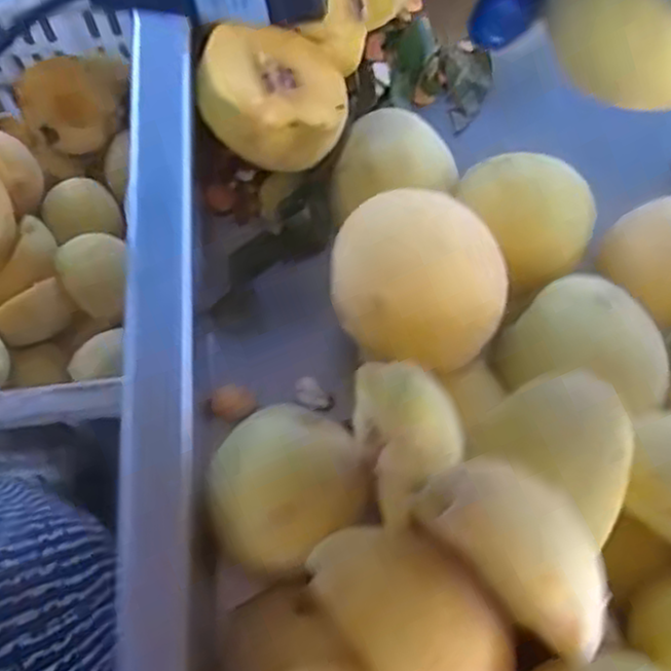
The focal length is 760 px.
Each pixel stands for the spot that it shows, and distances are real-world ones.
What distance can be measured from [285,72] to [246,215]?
63mm

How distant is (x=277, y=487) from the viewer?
26.3 cm

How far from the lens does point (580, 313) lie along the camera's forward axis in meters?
0.294

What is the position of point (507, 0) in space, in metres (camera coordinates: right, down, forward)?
(0.053, -0.104, 0.241)

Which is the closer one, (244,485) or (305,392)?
(244,485)

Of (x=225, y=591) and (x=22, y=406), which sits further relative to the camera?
(x=22, y=406)

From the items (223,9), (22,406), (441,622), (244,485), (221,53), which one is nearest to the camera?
(441,622)

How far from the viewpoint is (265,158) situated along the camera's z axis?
12.83 inches

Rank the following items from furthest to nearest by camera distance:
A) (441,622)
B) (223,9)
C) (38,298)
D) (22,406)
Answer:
(38,298)
(22,406)
(223,9)
(441,622)

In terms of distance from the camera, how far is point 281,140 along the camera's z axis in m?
0.318

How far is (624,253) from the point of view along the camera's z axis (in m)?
0.331

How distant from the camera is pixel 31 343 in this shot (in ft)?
1.749

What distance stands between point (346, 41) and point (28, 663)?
285 millimetres

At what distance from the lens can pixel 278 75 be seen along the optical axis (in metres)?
0.328

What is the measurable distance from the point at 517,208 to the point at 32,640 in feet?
0.799

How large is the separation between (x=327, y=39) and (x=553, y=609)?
267 mm

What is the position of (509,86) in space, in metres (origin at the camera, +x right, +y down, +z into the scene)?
(0.086, -0.123, 0.382)

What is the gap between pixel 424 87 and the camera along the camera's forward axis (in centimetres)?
37.3

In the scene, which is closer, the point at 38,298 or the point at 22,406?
the point at 22,406

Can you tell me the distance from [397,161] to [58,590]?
0.716 ft

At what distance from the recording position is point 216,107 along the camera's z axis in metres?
0.317

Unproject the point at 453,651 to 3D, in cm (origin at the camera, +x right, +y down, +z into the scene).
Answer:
(3.2, 8.7, 20.2)

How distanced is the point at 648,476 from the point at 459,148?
19.1cm
